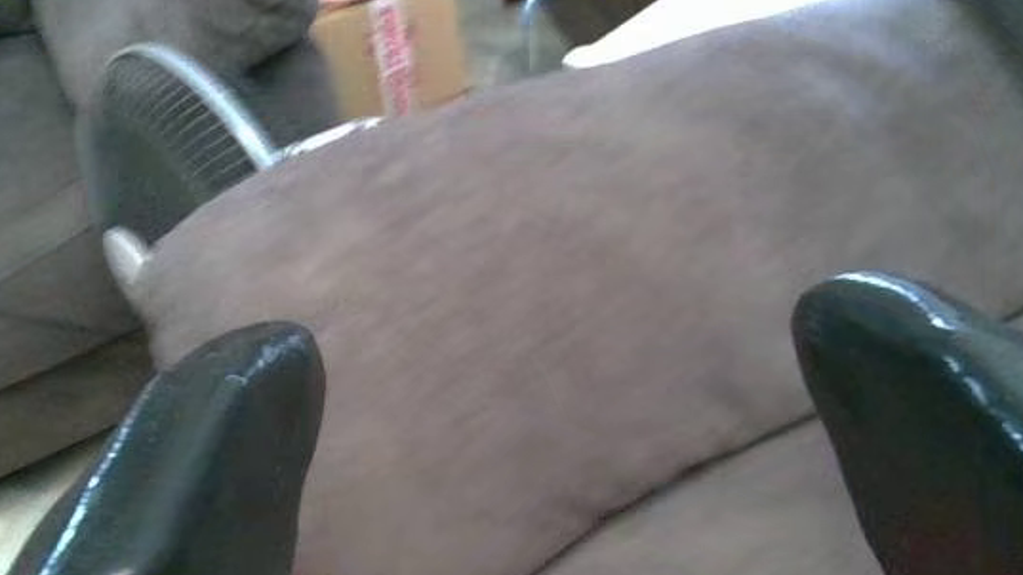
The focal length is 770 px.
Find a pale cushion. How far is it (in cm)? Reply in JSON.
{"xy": [545, 277], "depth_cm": 39.0}
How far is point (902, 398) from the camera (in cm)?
7.9
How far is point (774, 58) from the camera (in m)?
0.500
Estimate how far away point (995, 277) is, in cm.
49.0
